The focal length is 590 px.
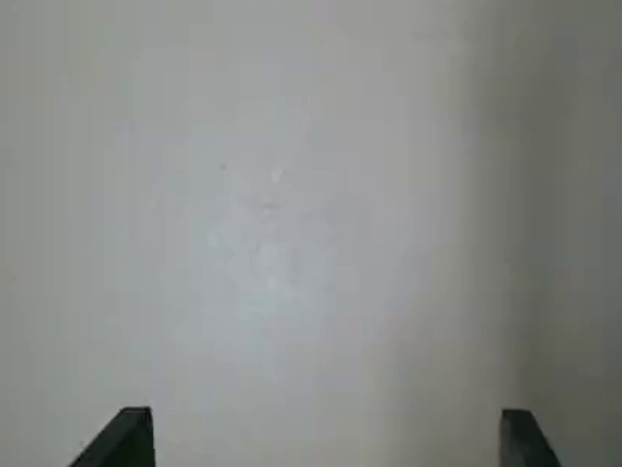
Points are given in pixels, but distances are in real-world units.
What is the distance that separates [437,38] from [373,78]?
68 mm

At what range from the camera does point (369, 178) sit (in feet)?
1.85

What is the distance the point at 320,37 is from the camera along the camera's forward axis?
540 mm

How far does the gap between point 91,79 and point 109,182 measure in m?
0.10

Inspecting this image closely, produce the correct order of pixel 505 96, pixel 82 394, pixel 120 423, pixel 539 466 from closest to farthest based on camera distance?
pixel 539 466
pixel 120 423
pixel 505 96
pixel 82 394

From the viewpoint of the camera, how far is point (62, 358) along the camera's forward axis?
0.66m

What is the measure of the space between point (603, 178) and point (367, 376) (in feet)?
1.00

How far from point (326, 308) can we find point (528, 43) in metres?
0.32

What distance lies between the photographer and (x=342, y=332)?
60.5 cm

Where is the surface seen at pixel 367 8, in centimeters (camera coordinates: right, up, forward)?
(5.2, 20.5, 52.9)

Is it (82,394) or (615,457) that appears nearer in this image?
(615,457)

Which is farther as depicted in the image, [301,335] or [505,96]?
[301,335]

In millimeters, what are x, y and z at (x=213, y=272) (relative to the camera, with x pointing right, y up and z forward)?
(-98, -39, 609)

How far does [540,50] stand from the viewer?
1.690 feet

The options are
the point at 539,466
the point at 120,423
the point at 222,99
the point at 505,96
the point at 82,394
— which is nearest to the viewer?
the point at 539,466

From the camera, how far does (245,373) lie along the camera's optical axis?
0.63 metres

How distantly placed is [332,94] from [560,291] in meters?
0.29

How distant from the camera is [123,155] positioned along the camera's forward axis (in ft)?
1.95

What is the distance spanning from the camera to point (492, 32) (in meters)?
0.52

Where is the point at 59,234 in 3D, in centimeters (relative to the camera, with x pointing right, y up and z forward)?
(-25.4, 0.0, 62.2)

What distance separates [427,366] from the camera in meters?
0.60

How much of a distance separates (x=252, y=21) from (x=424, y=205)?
0.23 meters

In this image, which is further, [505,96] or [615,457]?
[615,457]
